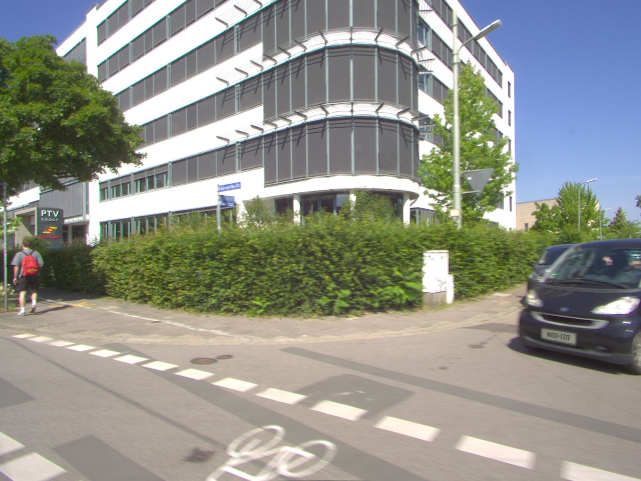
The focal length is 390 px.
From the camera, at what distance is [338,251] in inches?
339

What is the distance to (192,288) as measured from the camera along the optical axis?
31.7ft

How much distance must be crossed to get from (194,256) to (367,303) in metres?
4.30

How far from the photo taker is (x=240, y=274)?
891 centimetres

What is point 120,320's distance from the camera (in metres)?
8.69

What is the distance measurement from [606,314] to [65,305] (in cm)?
1235

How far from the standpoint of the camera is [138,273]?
11.5 meters

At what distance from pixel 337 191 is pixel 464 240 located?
857 cm

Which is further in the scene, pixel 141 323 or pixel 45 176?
pixel 45 176

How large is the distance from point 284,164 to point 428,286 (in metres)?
11.5

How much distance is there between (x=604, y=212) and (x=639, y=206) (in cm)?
1551

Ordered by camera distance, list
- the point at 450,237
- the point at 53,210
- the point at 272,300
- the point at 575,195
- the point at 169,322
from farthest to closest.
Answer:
the point at 575,195 → the point at 53,210 → the point at 450,237 → the point at 272,300 → the point at 169,322

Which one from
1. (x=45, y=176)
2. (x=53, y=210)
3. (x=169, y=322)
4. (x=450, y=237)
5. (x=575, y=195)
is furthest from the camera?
(x=575, y=195)

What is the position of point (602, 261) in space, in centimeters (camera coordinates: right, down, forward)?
(450, 32, 626)

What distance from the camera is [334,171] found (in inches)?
692

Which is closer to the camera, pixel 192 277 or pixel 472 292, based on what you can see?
pixel 192 277

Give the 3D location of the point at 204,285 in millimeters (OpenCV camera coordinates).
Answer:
(-2742, 1042, 9335)

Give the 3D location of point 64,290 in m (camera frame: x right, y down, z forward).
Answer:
(-9.97, 1.86, 15.31)

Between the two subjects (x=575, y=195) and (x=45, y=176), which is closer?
(x=45, y=176)

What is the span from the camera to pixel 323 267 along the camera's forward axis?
8.50 m

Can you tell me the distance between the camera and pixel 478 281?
1141 centimetres

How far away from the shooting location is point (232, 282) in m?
8.92

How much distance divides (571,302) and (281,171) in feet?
51.5
